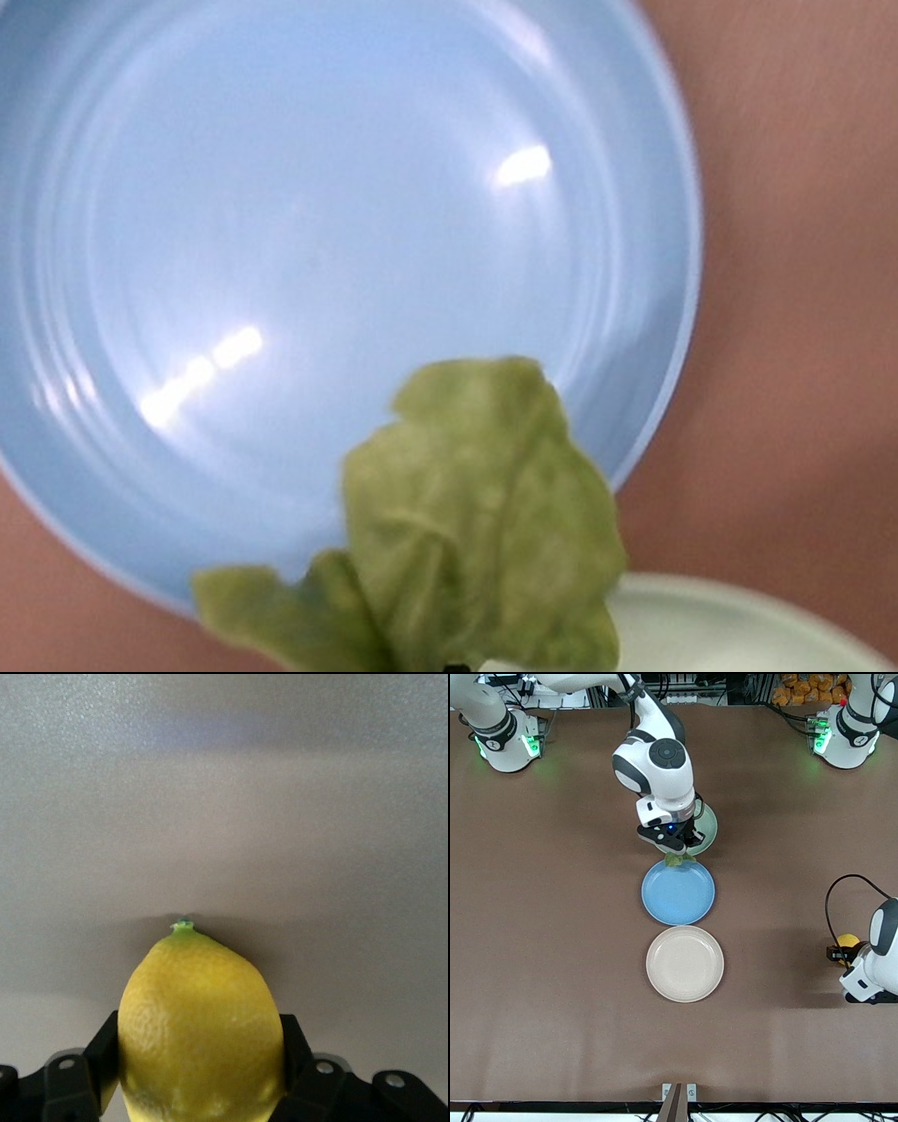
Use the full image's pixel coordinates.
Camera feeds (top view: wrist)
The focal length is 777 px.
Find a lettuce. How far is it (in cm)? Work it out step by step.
Location: (445, 536)
Opposite edges: (343, 463), (535, 671)
Size in the image = sqrt((535 - 343)^2 + (671 - 463)^2) = 283 px
Physical size ≈ 5.2 cm
Distance = focal length * physical size / size in the image = 777 * 5.2 / 283 = 14.3 cm
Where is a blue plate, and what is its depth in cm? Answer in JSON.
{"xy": [314, 199], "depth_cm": 21.1}
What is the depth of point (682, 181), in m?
0.186
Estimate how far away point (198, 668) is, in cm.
23.8
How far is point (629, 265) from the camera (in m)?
0.197
